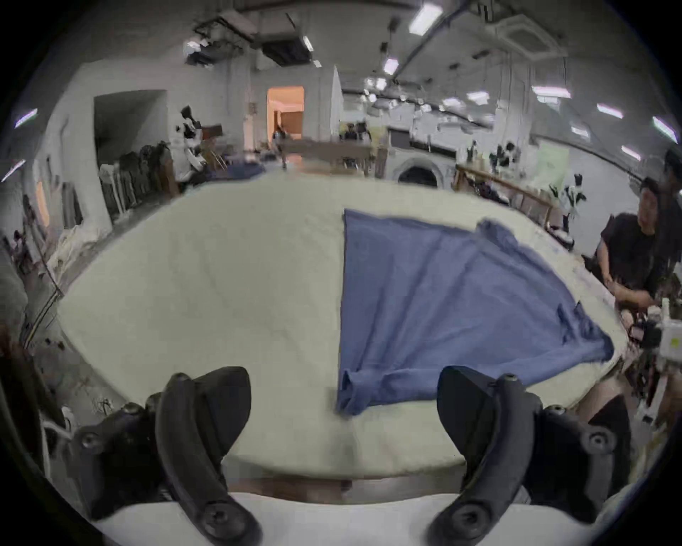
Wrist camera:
I'd like to know which is nearer the camera: the spot at x=274, y=438 or the spot at x=380, y=164.
Answer:
the spot at x=274, y=438
What's the depth to the spot at x=367, y=187? Round it.
Answer:
around 83 centimetres
Quick one: depth of the spot at x=257, y=369? Round it.
Answer:
around 19 centimetres
From the spot at x=479, y=334, how far is the spot at x=380, y=164? Round it.
Answer:
around 160 centimetres
